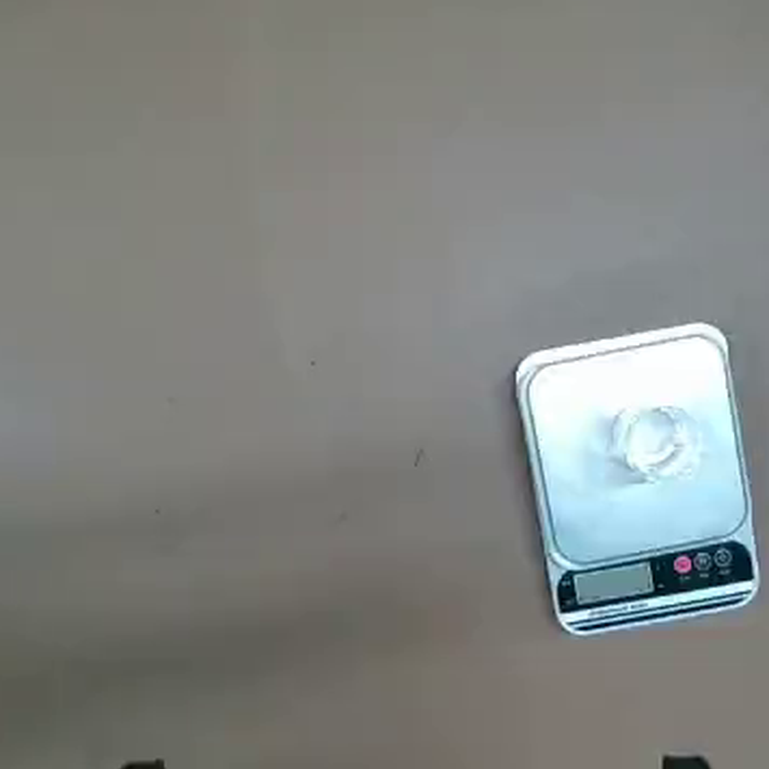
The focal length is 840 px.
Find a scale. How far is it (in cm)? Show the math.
Position in the image: (631, 428)
Endpoints: (617, 339), (664, 620)
Apparent span = sqrt((664 - 617)^2 + (620 - 339)^2) = 285 px
Physical span ≈ 20.1 cm
Distance = focal length * physical span / apparent span = 840 * 20.1 / 285 = 59.2 cm
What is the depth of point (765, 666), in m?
0.617
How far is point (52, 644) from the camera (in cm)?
61.3
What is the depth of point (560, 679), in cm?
61.8
